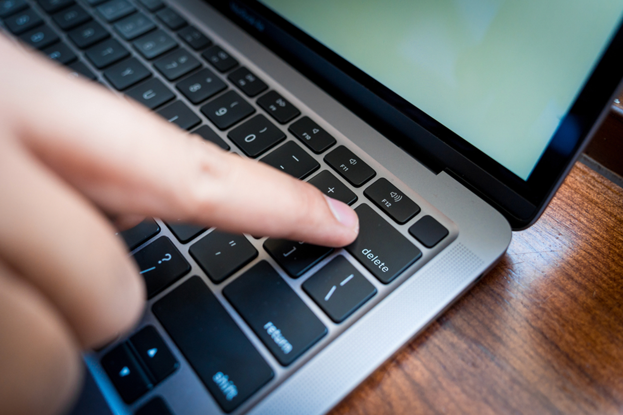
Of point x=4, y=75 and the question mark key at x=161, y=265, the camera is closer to point x=4, y=75.
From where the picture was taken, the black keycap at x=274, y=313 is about 13.2 cm away.
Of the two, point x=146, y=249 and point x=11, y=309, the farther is point x=146, y=249.
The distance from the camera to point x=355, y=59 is 16.6 cm.
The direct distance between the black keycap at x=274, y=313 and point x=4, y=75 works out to 8.0 cm.
